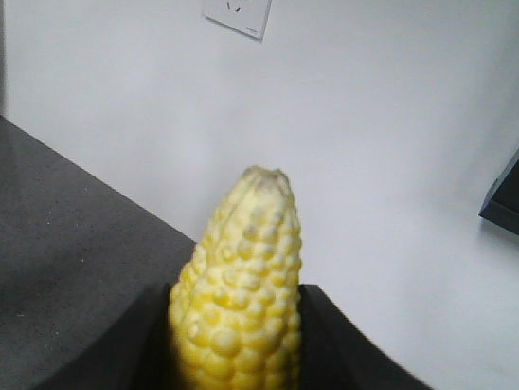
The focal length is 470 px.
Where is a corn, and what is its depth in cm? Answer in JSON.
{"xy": [233, 370], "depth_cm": 9.9}
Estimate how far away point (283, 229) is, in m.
0.105
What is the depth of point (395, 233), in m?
0.580
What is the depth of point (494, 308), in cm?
54.3
